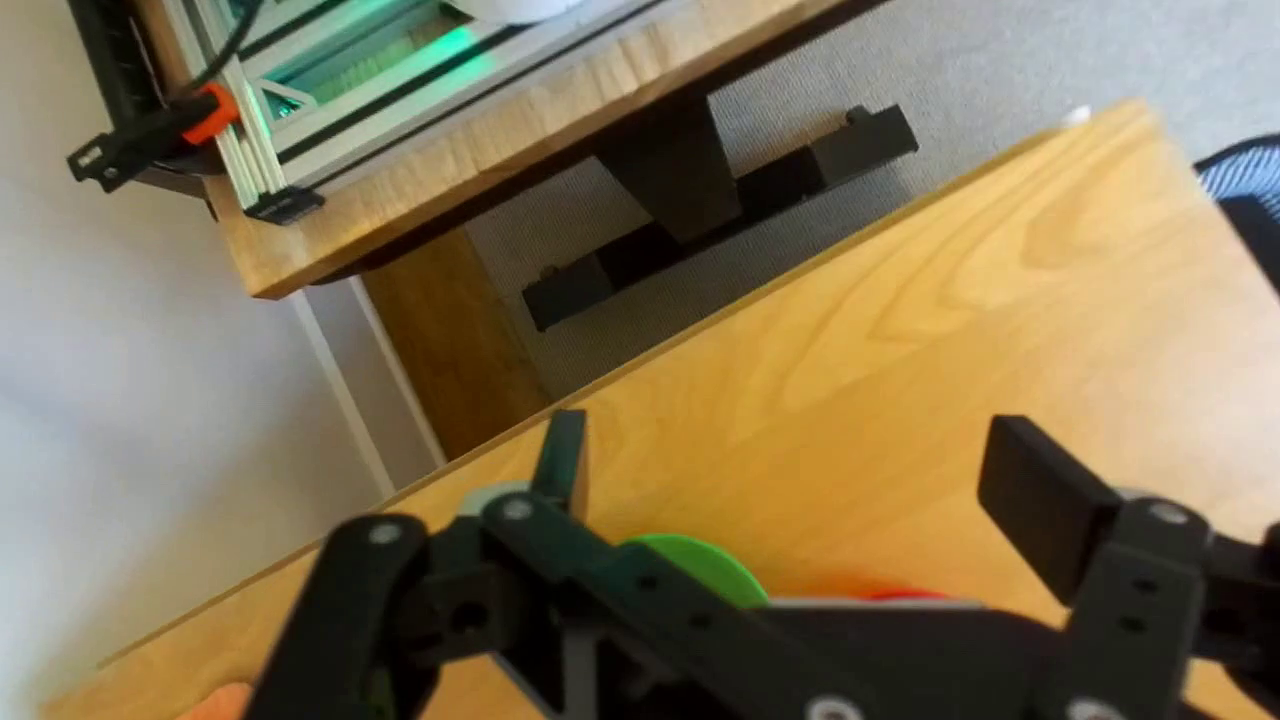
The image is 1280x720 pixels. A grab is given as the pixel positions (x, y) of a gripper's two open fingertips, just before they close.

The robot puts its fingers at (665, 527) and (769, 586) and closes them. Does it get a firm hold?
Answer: Yes

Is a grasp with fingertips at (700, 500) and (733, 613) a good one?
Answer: No

